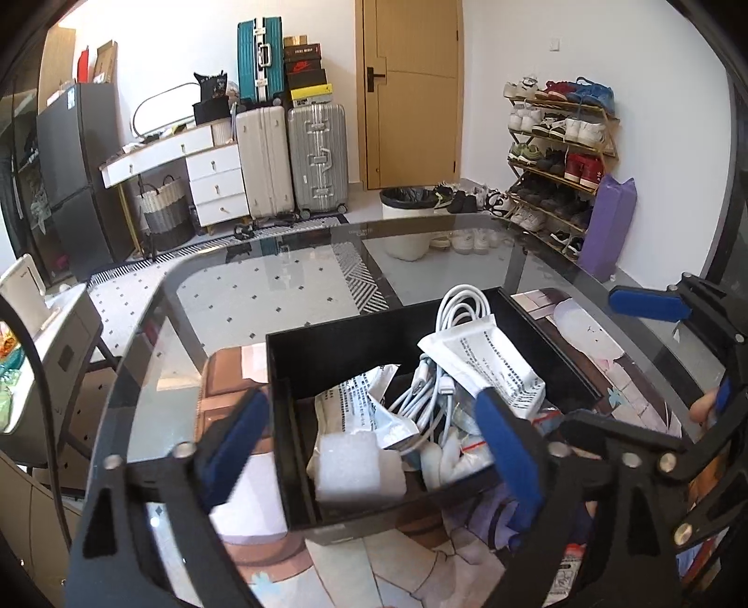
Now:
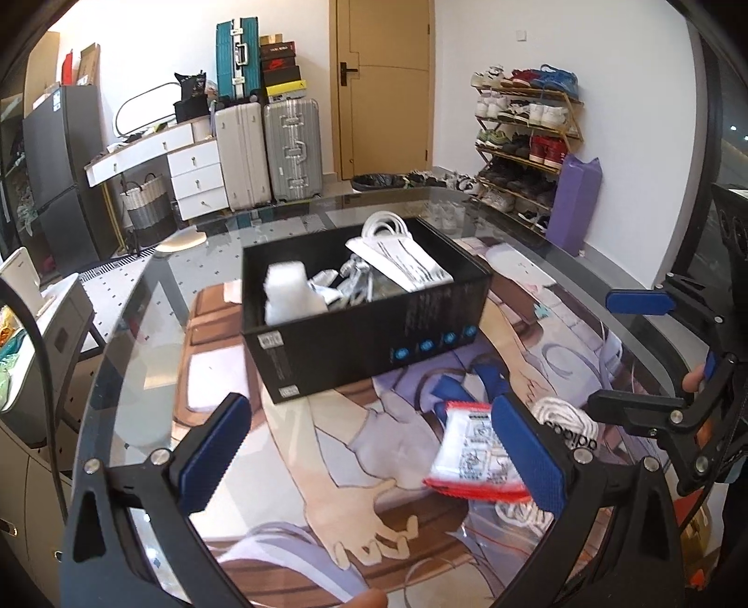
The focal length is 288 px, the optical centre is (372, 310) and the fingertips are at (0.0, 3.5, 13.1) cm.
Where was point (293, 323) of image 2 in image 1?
[363, 510]
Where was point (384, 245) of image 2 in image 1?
[468, 343]
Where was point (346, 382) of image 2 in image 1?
[410, 520]
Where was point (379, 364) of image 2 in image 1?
[454, 503]
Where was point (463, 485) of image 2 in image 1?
out of view
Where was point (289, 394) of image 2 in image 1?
[341, 540]
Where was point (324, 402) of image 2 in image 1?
[384, 545]
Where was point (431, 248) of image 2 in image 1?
[518, 338]
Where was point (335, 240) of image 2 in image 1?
[396, 325]
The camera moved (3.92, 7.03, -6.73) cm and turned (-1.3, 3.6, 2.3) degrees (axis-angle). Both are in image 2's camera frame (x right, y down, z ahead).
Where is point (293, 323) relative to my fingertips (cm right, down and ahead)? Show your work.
In image 1: (363, 510)
Lens distortion: too large to triangulate
Depth ~ 15.8 cm
Right of the camera ~ -4.5 cm
Down from the camera ~ 0.7 cm
Offset = (right, down, depth) - fingertips = (-4.5, 0.7, 15.8) - (0.0, 3.5, 13.1) = (-4.5, -2.8, 2.7) cm
Between the fingers? no
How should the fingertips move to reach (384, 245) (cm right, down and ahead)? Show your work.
In image 1: (468, 343)
Lens distortion: small
Corrected for the turn = (468, 343) rotated by (1.3, -3.6, -2.3) degrees = (449, 332)
Disparity in y = 332 - 245 = 87 px
Pixels from centre = 332 - 310 = 22 px
Depth = (focal length * move down - pixels from centre * move ahead) / disparity = (288 * 7.03 - 22 * (-6.73)) / 87 = (2024.64 - (-148.06)) / 87 = 2172.7 / 87 = 25.0 cm
Right of the camera ~ 1.0 cm
Down from the camera ~ -5.8 cm
Offset = (right, down, depth) - fingertips = (1.0, -5.8, 25.0) - (0.0, 3.5, 13.1) = (1.0, -9.3, 11.9) cm
Between the fingers? no
